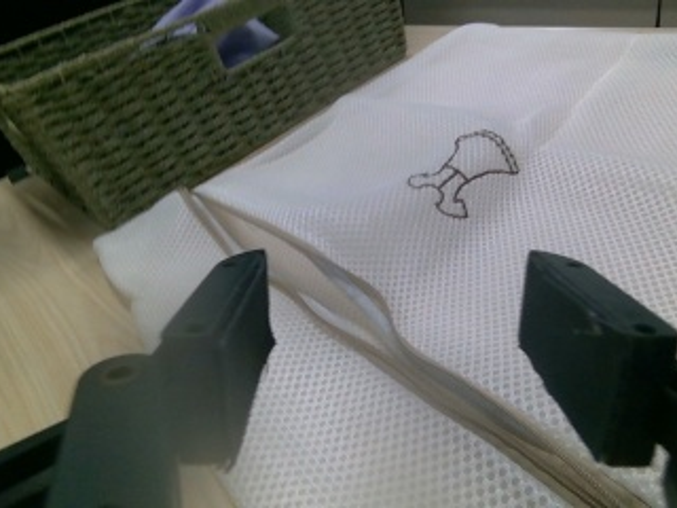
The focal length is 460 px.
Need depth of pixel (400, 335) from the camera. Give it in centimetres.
21cm
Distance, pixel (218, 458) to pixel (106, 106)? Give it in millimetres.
334mm
